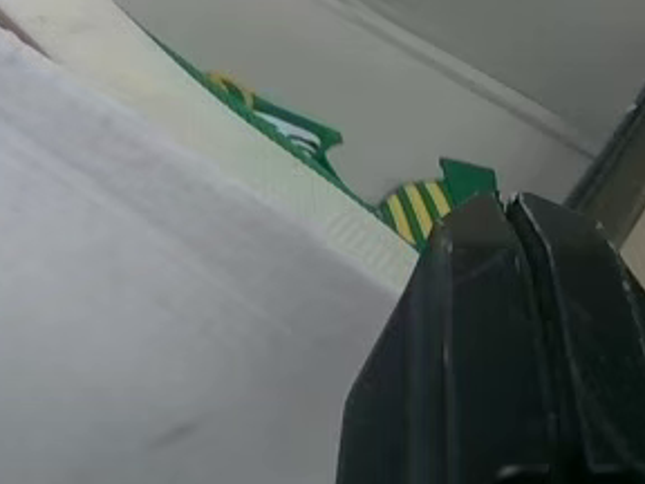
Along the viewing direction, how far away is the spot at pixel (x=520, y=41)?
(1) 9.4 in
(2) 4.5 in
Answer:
1
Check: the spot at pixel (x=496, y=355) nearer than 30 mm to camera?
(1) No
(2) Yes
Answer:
1
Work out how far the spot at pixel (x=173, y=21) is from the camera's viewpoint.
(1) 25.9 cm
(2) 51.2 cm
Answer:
1
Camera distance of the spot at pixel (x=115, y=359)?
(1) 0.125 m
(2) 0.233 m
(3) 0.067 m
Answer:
1
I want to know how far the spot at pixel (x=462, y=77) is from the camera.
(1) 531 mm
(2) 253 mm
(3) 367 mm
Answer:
2
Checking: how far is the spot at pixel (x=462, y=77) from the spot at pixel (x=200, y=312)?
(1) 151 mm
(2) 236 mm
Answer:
1
